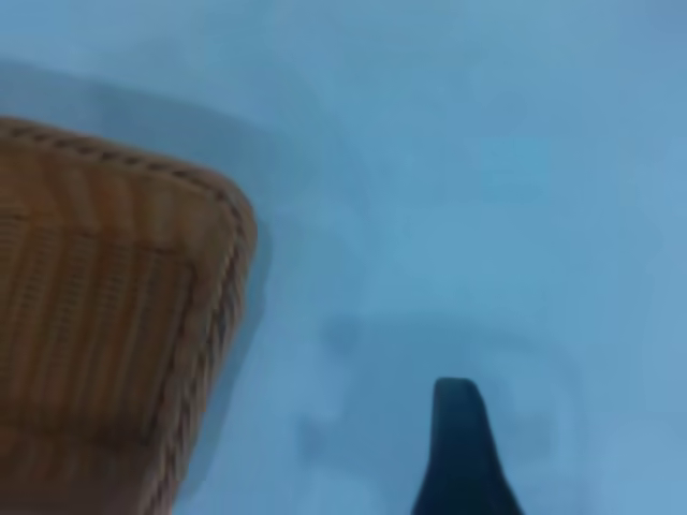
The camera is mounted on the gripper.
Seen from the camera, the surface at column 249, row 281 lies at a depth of 41.4 centimetres.
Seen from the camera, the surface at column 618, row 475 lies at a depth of 41.1 centimetres.
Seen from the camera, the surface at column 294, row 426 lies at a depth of 40.4 centimetres.
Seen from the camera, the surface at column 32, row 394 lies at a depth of 38.7 centimetres.
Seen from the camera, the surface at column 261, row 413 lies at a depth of 40.4 centimetres.
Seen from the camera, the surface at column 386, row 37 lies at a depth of 44.1 centimetres.
